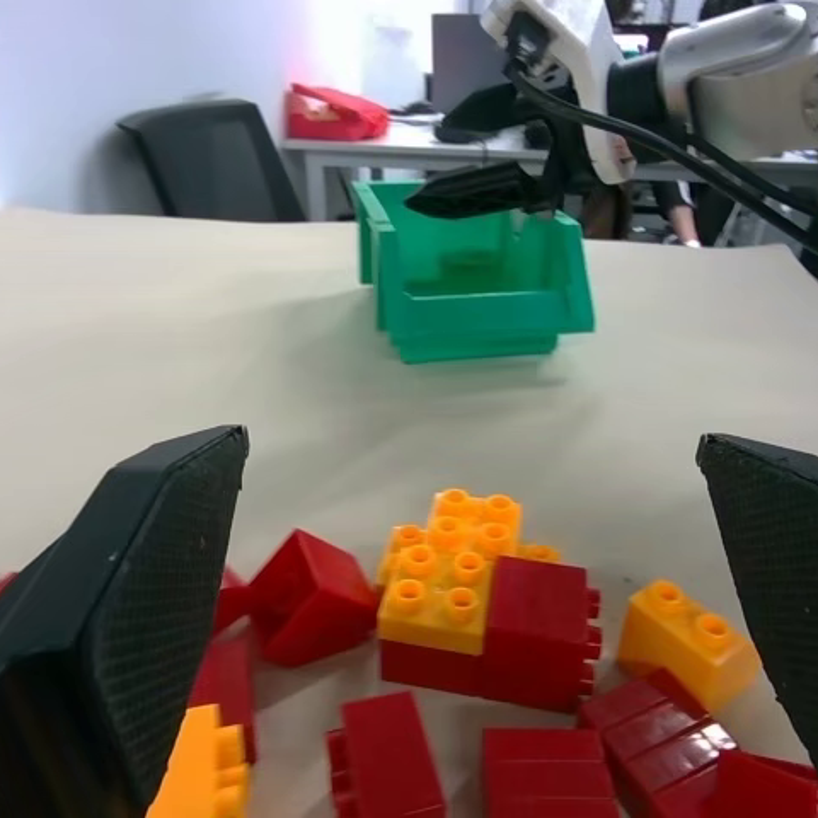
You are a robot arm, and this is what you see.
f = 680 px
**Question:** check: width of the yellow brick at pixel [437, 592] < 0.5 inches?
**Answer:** No.

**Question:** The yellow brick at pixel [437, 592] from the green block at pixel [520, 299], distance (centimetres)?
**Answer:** Approximately 22.6 centimetres.

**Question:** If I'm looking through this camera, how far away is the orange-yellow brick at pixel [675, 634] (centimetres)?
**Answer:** Approximately 19.7 centimetres.

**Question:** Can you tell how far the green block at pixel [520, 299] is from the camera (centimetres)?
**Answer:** Approximately 39.2 centimetres.

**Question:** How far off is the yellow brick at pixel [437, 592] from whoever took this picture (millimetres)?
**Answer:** Approximately 208 millimetres.

